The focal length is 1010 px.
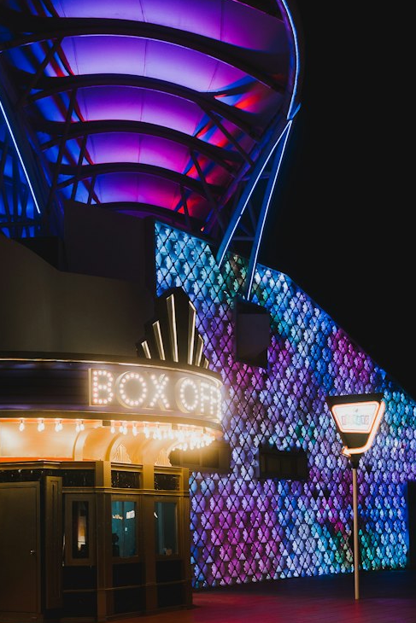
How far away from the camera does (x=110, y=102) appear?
37833 millimetres

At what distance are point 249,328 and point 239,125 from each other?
862 centimetres

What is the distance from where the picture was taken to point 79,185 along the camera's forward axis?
43898mm

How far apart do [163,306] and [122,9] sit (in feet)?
48.8

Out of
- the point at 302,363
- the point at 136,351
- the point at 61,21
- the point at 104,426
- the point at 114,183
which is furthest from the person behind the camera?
the point at 114,183

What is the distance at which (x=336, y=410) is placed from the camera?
23.4m

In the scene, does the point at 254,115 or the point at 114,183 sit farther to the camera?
the point at 114,183

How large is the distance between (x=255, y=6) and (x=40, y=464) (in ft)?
56.9

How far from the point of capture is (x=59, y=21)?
3113 centimetres

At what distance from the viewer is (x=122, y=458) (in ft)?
62.1

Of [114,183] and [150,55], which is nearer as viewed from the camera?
[150,55]

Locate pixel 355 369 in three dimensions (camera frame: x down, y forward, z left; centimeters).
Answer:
(231, 4077, -589)

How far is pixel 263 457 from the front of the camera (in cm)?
3322

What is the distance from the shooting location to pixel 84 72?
3531 centimetres

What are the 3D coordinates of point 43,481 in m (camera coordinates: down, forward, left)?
(2.95, 17.39, 2.84)

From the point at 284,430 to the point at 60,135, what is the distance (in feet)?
44.4

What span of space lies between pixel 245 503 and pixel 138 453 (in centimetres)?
1310

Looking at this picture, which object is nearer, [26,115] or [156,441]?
[156,441]

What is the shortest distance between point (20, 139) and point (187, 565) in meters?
16.8

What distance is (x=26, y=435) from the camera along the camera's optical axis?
59.3 ft

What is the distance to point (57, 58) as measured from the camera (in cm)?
3425

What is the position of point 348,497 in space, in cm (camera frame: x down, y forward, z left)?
(704, 3853, -533)

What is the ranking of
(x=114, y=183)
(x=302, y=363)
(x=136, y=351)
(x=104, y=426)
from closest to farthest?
(x=104, y=426), (x=136, y=351), (x=302, y=363), (x=114, y=183)
